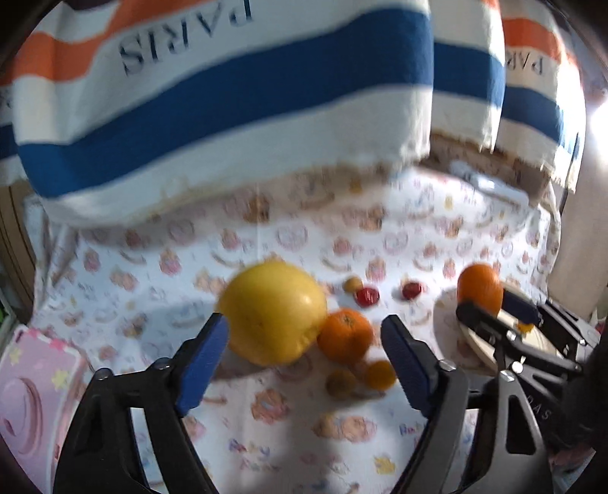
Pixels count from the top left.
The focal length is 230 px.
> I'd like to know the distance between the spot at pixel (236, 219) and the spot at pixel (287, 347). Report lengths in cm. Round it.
15 centimetres
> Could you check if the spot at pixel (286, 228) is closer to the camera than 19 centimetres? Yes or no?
No
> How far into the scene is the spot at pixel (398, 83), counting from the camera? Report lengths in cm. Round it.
10 centimetres
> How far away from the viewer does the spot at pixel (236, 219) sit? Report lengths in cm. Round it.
25 centimetres
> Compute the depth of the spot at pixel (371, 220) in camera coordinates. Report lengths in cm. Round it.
26 centimetres
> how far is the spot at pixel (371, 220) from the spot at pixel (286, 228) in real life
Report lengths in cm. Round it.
10 centimetres
